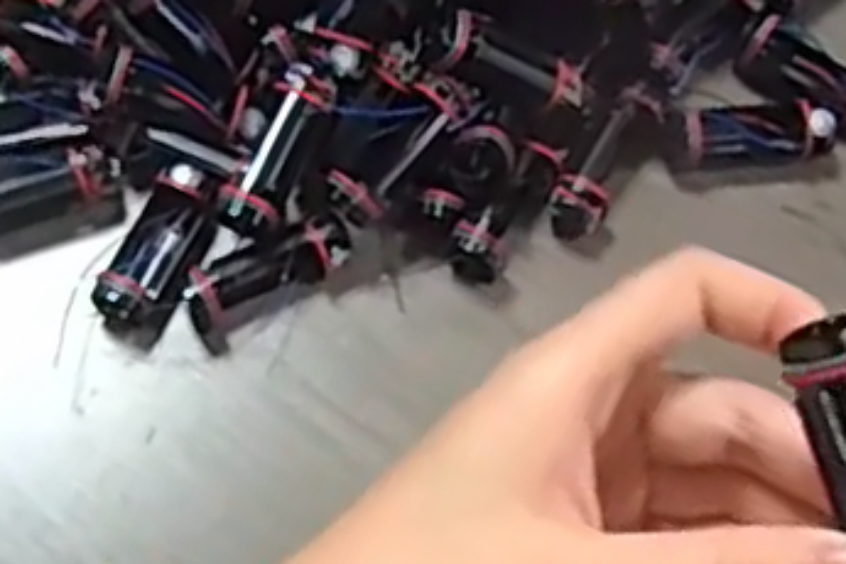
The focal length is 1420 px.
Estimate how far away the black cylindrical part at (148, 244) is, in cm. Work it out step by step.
Edge pixels: (206, 174), (113, 334)
Actual size: about 5.2 cm
Size in pixels = sqrt((206 - 113)^2 + (334 - 174)^2) = 185 px
Depth = focal length * actual size / size in pixels = 1420 * 5.2 / 185 = 39.9 cm
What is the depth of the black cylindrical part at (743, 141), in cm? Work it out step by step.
Edge pixels: (668, 142), (839, 142)
Actual size: about 5.0 cm
Size in pixels = 839 - 668 = 171 px
Depth = focal length * actual size / size in pixels = 1420 * 5.0 / 171 = 41.5 cm
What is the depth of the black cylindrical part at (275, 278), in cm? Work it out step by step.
Edge pixels: (190, 327), (343, 226)
Actual size: about 5.1 cm
Size in pixels = sqrt((343 - 190)^2 + (327 - 226)^2) = 183 px
Depth = focal length * actual size / size in pixels = 1420 * 5.1 / 183 = 39.6 cm
